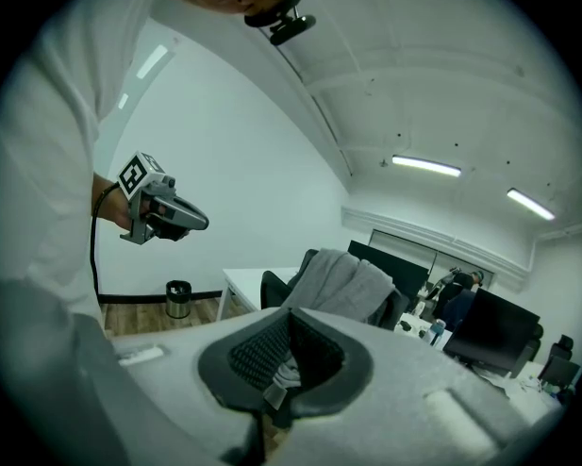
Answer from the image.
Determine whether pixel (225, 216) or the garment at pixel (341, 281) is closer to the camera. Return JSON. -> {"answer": "garment at pixel (341, 281)"}
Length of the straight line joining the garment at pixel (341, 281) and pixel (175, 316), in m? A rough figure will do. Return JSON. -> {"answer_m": 1.8}
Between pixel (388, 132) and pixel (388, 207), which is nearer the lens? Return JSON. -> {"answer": "pixel (388, 132)"}
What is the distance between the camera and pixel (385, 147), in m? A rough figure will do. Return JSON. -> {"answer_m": 2.5}
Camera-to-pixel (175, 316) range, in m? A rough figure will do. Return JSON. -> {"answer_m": 1.1}
